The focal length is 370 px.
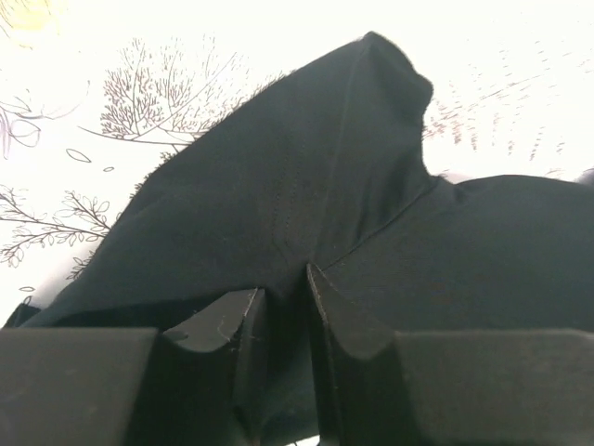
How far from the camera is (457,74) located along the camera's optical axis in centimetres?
17.8

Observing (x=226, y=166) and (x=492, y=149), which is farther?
(x=492, y=149)

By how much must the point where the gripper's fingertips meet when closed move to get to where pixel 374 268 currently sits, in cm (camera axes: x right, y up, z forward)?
(4.0, -0.1, 1.8)

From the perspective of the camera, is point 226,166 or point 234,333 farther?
point 226,166

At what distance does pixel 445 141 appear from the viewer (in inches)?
7.40

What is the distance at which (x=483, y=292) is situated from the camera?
0.184m

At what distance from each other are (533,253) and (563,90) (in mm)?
96

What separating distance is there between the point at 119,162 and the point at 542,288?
8.51 inches

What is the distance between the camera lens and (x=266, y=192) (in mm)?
148

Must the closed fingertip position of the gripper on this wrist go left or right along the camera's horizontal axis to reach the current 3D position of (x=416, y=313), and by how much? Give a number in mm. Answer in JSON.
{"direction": "right", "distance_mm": 62}

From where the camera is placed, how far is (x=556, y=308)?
0.196m

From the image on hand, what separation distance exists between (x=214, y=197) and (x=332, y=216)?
51 mm

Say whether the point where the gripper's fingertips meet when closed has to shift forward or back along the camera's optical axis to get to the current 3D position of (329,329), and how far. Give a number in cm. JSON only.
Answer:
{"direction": "back", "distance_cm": 6.8}

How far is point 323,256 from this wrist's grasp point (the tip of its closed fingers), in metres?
0.018

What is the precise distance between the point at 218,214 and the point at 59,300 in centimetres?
6.5

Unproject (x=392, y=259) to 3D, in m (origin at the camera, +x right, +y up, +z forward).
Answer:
(0.048, -0.015, 0.170)

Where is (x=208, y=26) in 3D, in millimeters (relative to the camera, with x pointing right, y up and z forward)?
(-31, 76, 138)

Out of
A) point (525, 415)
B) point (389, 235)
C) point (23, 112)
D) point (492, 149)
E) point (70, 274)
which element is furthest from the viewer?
point (492, 149)

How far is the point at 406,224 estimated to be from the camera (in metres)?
0.171

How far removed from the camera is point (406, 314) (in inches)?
6.80

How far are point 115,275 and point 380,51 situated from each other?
0.465 feet

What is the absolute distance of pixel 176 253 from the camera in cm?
13.5

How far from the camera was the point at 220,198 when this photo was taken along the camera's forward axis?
143 millimetres

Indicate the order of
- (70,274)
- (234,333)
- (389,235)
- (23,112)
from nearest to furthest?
(234,333) < (23,112) < (70,274) < (389,235)

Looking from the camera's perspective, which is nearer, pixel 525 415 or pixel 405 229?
pixel 525 415

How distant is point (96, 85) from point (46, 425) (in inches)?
5.24

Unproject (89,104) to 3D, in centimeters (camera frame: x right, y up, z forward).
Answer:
(-7.4, 4.5, 13.3)
